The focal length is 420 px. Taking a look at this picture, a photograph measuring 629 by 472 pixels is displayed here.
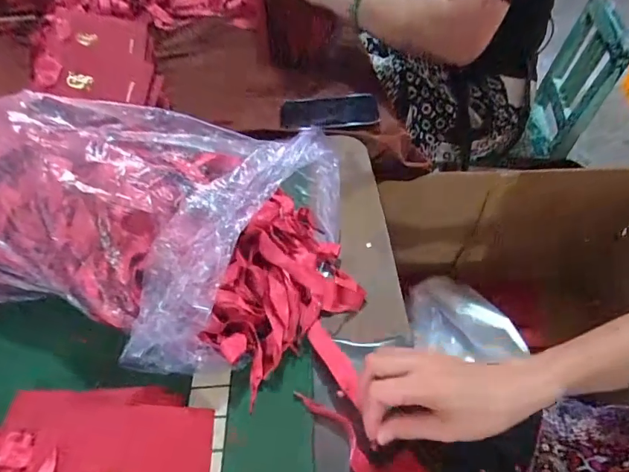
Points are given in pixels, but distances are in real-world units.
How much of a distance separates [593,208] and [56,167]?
805mm

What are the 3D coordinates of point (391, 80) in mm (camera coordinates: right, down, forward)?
(153, -303, 834)

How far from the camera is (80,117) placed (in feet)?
1.622

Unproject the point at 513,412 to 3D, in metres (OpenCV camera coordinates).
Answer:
(0.156, 0.138, 0.309)

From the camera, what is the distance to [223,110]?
0.722 meters

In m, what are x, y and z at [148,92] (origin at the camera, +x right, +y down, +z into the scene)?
(-0.272, -0.235, 0.732)

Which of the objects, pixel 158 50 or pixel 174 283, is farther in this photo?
pixel 158 50

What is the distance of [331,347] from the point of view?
40.7cm

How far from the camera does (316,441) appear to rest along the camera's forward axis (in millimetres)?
390

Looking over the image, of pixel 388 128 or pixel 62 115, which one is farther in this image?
pixel 388 128

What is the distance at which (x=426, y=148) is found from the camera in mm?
889

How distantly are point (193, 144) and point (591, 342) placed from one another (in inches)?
17.17

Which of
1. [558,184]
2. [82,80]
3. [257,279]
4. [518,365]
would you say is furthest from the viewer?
[558,184]

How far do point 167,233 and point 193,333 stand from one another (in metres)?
0.099

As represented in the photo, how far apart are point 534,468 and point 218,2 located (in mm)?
1053

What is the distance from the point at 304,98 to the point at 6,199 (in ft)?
1.476

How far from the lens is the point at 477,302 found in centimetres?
80.3

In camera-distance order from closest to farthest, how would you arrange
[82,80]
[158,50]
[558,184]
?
[82,80] → [558,184] → [158,50]

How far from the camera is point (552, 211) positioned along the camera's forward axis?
2.449ft

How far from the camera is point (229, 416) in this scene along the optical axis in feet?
1.336

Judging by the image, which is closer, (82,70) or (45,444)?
(45,444)

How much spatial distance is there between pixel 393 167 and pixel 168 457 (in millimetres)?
515

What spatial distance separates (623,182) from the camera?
68.6 centimetres
